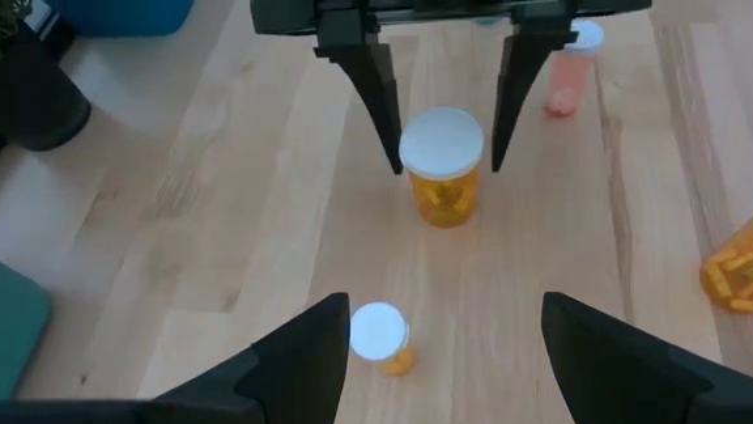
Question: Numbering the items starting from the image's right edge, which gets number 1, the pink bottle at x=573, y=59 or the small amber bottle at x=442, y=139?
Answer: the pink bottle

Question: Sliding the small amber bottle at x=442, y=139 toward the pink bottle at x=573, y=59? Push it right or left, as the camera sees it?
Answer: right

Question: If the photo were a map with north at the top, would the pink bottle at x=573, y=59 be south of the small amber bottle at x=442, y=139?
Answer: no

